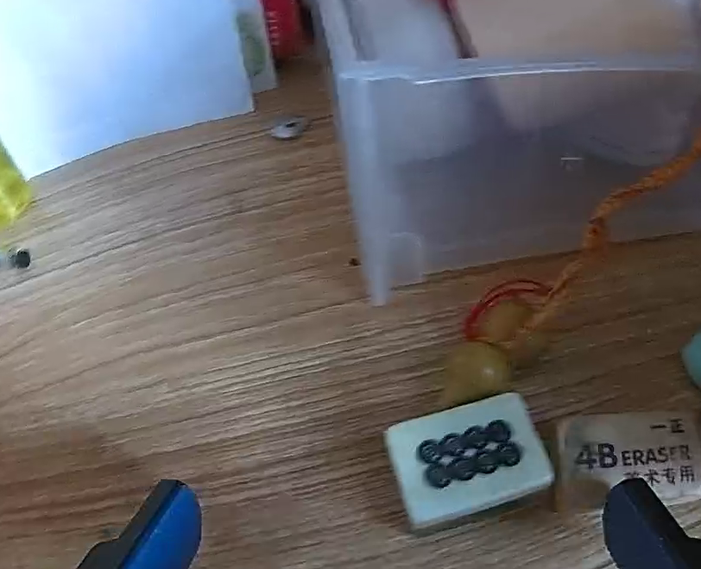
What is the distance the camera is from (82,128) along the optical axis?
0.24 metres

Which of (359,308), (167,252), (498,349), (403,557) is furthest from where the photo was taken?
(167,252)

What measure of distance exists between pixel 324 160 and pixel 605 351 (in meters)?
0.13

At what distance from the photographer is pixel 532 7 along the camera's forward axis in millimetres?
130

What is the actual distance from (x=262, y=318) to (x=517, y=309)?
0.253ft

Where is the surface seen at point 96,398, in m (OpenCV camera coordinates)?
(-0.082, 0.034, 0.153)

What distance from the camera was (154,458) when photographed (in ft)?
0.45

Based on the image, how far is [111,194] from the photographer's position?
8.74 inches

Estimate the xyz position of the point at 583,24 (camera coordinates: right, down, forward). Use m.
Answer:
(0.061, -0.073, 0.123)

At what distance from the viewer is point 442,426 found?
0.382ft

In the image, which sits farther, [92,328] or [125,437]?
[92,328]

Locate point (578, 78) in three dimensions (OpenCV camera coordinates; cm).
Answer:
(5.1, -4.9, 10.9)

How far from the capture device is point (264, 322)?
16.3 centimetres

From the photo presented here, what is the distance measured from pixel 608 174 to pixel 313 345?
0.10 metres

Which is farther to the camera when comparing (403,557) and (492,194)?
(492,194)

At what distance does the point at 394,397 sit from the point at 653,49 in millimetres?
119

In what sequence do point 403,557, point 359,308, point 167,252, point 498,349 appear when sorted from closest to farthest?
point 403,557, point 498,349, point 359,308, point 167,252

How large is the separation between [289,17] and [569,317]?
7.73 inches

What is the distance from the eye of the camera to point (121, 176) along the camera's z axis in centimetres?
23.1

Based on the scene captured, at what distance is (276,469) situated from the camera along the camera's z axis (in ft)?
0.43

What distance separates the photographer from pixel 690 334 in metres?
0.14

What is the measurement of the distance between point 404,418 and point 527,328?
0.04 metres

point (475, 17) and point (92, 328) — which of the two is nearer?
point (475, 17)
